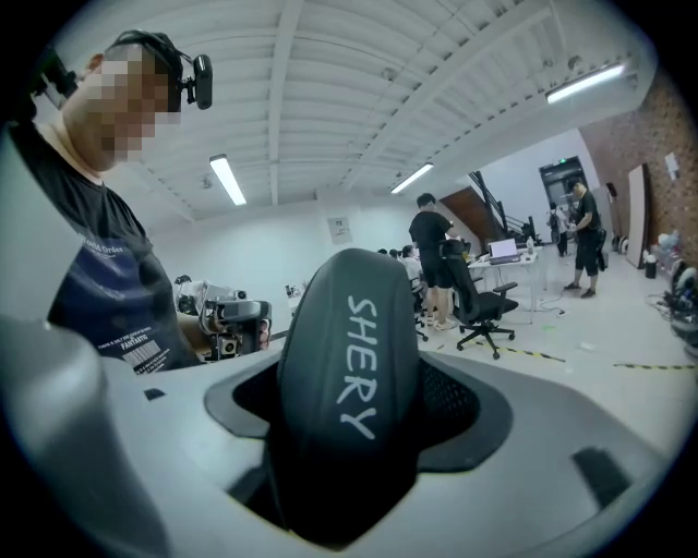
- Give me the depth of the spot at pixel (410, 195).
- That's 433.7 cm.
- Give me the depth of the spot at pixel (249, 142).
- That's 153.9 cm.
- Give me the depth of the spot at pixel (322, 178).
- That's 302.0 cm.
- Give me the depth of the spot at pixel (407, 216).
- That's 428.1 cm.
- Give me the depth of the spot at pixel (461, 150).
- That's 232.2 cm.
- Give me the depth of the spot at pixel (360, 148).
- That's 233.4 cm.
